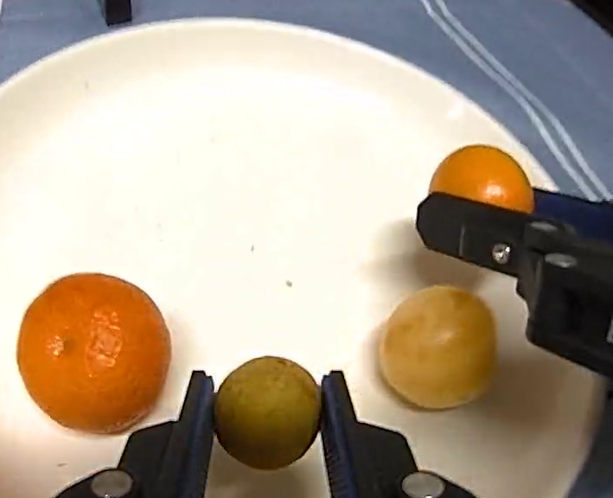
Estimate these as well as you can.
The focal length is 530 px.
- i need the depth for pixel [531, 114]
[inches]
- 11.5 in
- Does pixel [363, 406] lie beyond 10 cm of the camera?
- yes
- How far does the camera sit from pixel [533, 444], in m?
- 0.152 m
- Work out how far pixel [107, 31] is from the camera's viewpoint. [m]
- 0.292 m
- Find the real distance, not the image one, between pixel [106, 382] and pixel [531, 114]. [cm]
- 27.4 cm
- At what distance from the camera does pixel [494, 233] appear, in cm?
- 14.0 cm
